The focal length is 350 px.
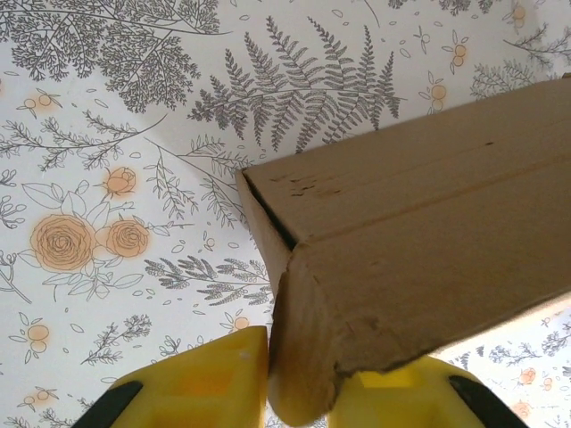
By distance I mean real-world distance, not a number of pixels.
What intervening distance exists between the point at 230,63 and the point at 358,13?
0.102m

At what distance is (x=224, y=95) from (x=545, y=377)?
392mm

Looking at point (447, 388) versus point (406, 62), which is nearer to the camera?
point (447, 388)

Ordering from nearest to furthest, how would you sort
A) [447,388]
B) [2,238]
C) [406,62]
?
[447,388] < [2,238] < [406,62]

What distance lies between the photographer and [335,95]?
0.258 m

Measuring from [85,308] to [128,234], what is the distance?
0.060 m

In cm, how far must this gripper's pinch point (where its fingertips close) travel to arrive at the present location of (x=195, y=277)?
17.5

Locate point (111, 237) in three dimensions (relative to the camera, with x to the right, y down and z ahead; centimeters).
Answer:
(-12.2, 1.6, 23.8)

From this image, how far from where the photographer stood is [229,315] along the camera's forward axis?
0.861 ft

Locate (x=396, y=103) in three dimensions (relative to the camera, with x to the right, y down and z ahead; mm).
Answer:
(84, -86, 268)

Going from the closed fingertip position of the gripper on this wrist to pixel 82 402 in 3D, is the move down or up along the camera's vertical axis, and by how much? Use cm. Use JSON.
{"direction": "down", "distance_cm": 10.1}

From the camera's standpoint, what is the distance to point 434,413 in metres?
0.057

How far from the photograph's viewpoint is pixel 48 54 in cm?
21.7

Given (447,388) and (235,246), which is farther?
(235,246)

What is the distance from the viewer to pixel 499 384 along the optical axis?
324 millimetres

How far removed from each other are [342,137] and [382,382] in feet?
0.700

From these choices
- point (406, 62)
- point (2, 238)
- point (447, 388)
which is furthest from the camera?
point (406, 62)

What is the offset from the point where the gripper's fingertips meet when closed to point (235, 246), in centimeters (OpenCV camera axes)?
(-4.1, -1.1, 16.3)

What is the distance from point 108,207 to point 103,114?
62 millimetres

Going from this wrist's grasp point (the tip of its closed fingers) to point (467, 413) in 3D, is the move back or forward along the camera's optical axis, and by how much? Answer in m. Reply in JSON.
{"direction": "back", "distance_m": 0.040}

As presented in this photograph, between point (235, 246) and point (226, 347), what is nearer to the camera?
point (226, 347)

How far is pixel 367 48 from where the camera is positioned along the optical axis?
0.846 ft

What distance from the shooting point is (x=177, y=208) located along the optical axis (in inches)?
9.64

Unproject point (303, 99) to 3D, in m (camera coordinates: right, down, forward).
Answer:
(0.011, -0.084, 0.253)

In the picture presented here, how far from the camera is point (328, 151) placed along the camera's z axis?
9.05 inches

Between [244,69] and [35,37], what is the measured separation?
130mm

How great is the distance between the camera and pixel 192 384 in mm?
72
